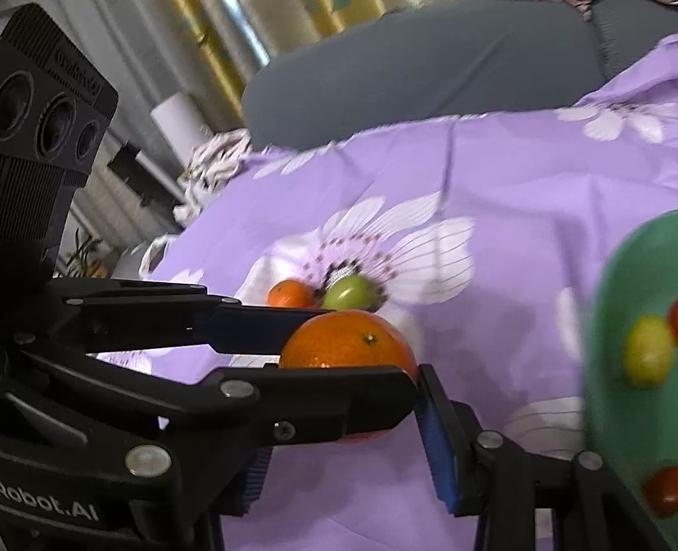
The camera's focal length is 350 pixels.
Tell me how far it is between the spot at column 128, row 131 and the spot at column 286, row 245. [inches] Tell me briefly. Best guess: 63 inches.
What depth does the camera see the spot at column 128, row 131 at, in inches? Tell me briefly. Looks like 55 inches.
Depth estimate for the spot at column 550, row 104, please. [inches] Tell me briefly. Depth: 18 inches.
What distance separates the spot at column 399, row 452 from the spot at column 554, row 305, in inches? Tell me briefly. About 5 inches.
